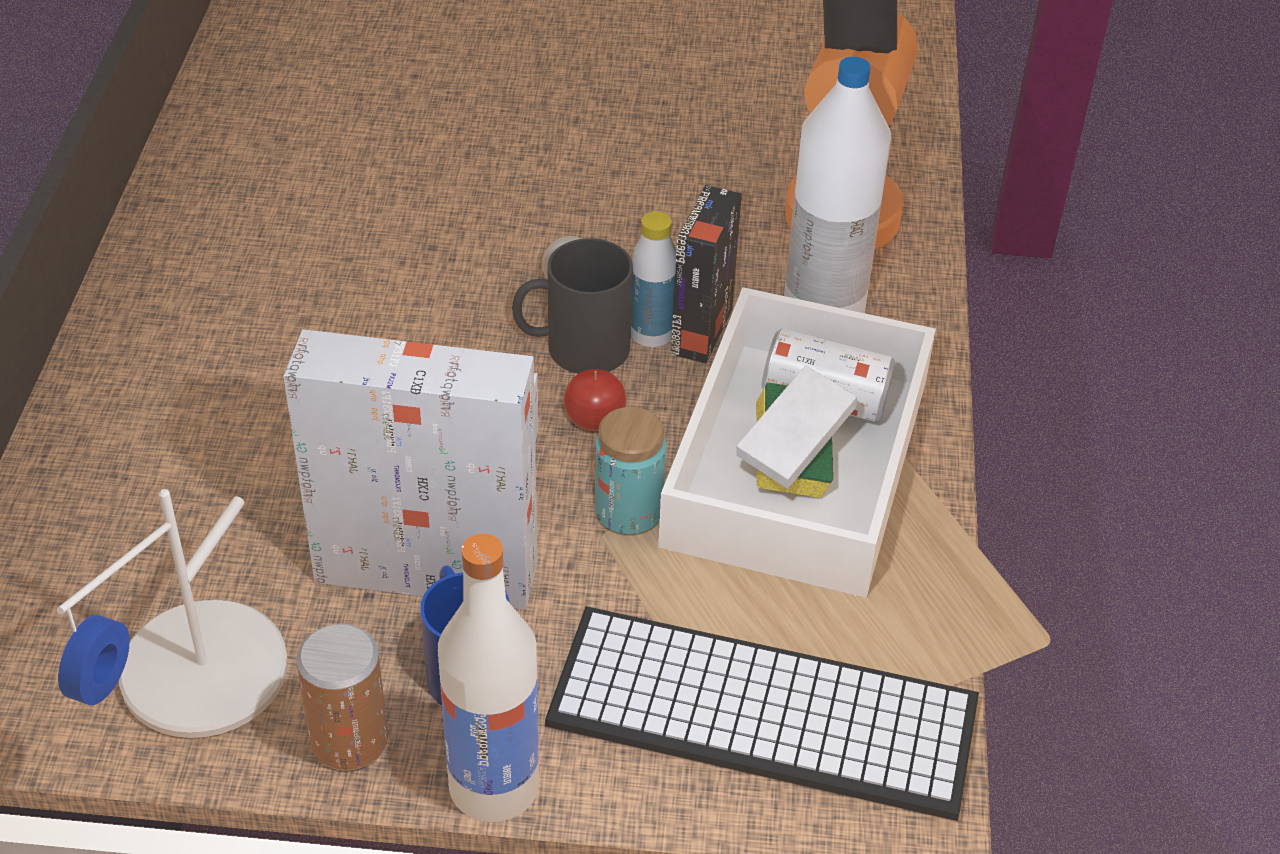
If I drew a straight line from the bottle at <489, 693> to pixel <1115, 328>, how long would it be?
(A) 1 foot
(B) 2 feet
(C) 4 feet
(D) 7 feet
=> D
Who is nearer to the camera, the keyboard at <767, 712> or pixel <560, 351>?
(A) pixel <560, 351>
(B) the keyboard at <767, 712>
=> B
Let me know the depth of the box at <412, 459>.
(A) 5 feet
(B) 2 feet
(C) 1 foot
(D) 3 feet
=> A
